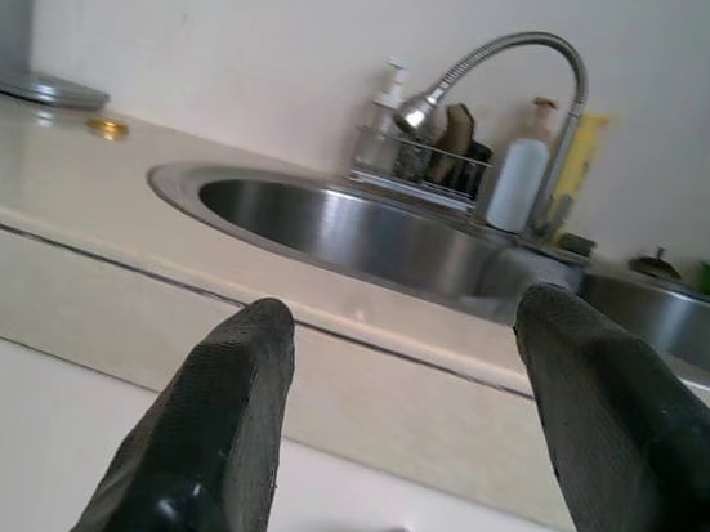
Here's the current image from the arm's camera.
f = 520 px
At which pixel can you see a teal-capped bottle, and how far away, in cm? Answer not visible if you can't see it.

not visible

How far away does the white bottle seen at 514,178 sit from the point where this was shot? Answer not visible if you can't see it.

about 73.8 cm

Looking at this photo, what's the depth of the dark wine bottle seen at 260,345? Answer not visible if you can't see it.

not visible

Report the depth value at the point at 68,47.

about 87.0 cm

